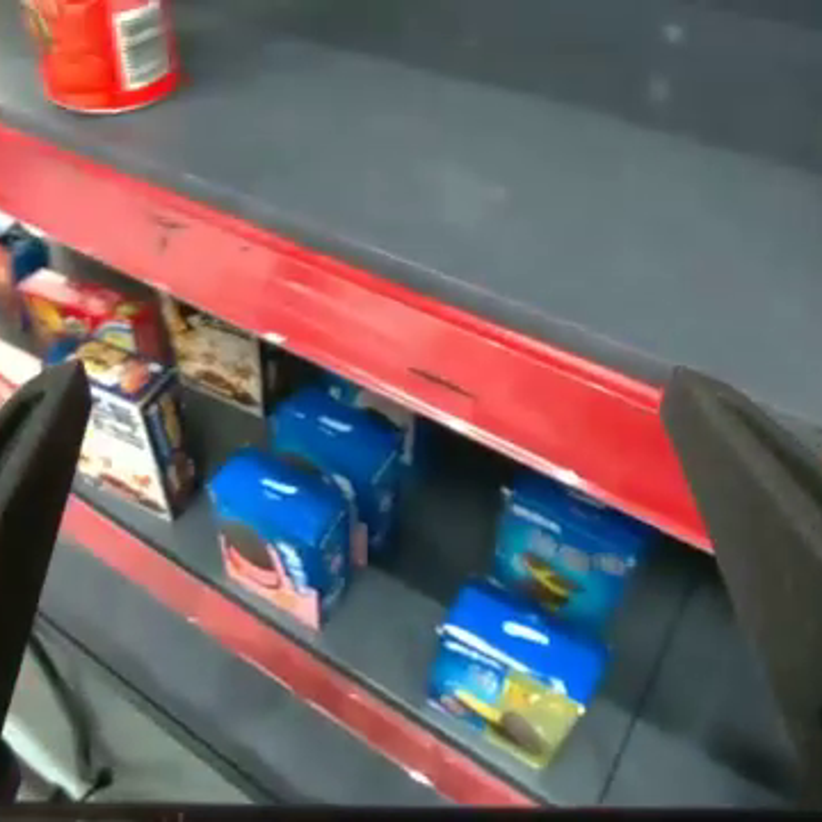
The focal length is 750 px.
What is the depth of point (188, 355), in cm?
80.1
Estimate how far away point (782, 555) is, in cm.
9.1
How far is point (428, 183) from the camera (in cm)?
30.4
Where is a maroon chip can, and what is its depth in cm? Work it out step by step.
Location: (106, 37)
Endpoints: (39, 57), (176, 57)
Apparent size = 176 - 39 = 137 px
True size ≈ 6.2 cm
Distance = focal length × true size / apparent size = 750 × 6.2 / 137 = 33.9 cm
